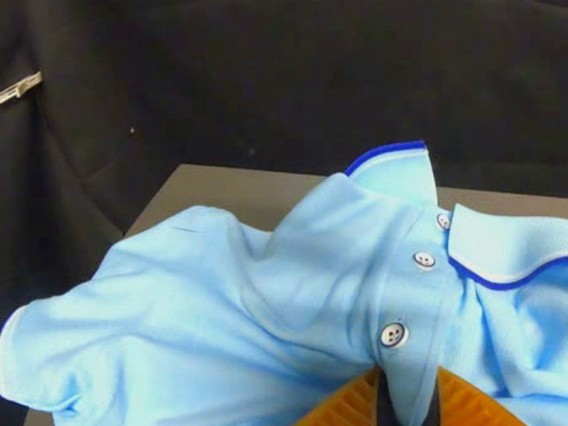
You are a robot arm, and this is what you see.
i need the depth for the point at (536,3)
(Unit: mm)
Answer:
435 millimetres.
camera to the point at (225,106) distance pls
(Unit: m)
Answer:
0.765 metres.
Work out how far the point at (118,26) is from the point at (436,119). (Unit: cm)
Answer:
67.8 centimetres.
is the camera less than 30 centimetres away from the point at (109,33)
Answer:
Nope.
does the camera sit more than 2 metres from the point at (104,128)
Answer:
Nope.
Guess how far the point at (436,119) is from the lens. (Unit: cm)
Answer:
66.9 centimetres.
